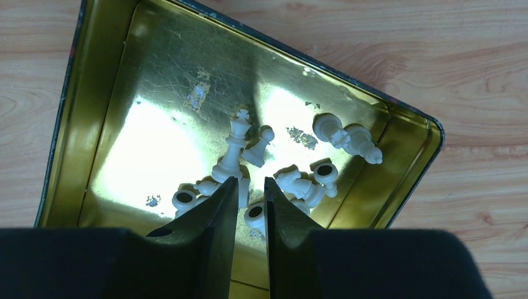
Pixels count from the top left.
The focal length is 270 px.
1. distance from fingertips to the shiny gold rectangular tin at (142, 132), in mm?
78 millimetres.
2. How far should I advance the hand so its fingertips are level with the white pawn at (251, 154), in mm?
About 27 millimetres.
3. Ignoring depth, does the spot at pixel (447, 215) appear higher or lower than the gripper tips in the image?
Lower.
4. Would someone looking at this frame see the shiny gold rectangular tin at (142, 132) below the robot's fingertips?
No.
